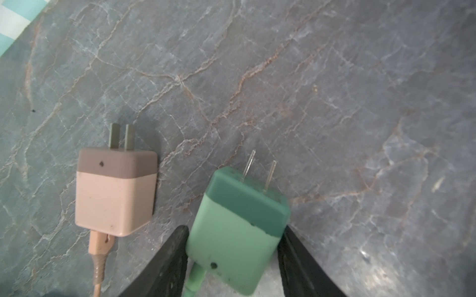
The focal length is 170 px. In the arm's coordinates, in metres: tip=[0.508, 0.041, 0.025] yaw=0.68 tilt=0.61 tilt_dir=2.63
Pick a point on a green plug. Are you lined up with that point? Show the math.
Green plug: at (239, 213)
Spot straight below the gripper: (232, 236)
Offset right in the picture ~ 0.008 m
Offset up in the picture ~ 0.018 m
Picture right, in the arm's axes = (cos(yaw), sin(yaw)) = (cos(0.68), sin(0.68)) = (0.778, 0.629)
Picture up, in the arm's axes = (-sin(yaw), cos(yaw)) = (-0.629, 0.778)
Move = offset right * picture right + offset up * picture up = 0.008 * (0.778, 0.629) + 0.018 * (-0.629, 0.778) = (-0.005, 0.019) m
Goal = tip + move = (0.508, 0.041) + (-0.005, 0.019) = (0.503, 0.060) m
Length of the move = sqrt((-0.005)**2 + 0.019**2) = 0.01965 m
Lined up (within 0.02 m)? 0.01965 < 0.02, so yes
